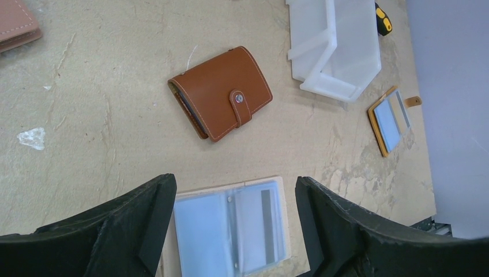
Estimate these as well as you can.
Rebuilding this photo as paper cutout layers, should the tan wallet at (14, 26) be placed behind the brown snap wallet at (222, 92)?
A: yes B: no
B
After a quarter turn clockwise of the image, which of the tan wallet at (14, 26) or the brown snap wallet at (222, 92) lies closer to the right edge?
A: the brown snap wallet B: the tan wallet
B
If you rotated the image a half turn, which side of the tan wallet at (14, 26) would the brown snap wallet at (222, 92) be on, left or right?
A: right B: left
B
To approach the brown snap wallet at (222, 92) from the side facing the tan wallet at (14, 26), do I come in from the right or left, in the camera view?
A: right B: left
B
Suppose a cable pulls the tan wallet at (14, 26) and the brown snap wallet at (222, 92) toward the lens at the same speed. Does the brown snap wallet at (222, 92) arrive first?
A: yes B: no
B
